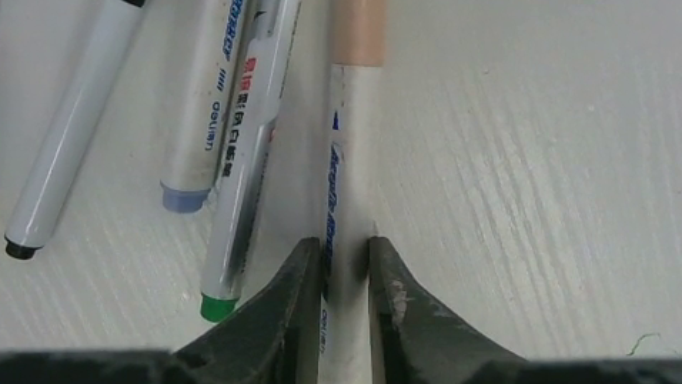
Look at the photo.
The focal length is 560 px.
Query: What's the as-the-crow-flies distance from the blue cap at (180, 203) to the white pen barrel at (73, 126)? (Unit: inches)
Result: About 1.2 inches.
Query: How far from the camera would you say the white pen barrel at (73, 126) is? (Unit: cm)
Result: About 13.4 centimetres.
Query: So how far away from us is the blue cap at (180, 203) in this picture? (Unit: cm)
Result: About 13.6 centimetres.
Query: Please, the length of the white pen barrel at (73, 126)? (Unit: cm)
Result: About 6.9 centimetres.
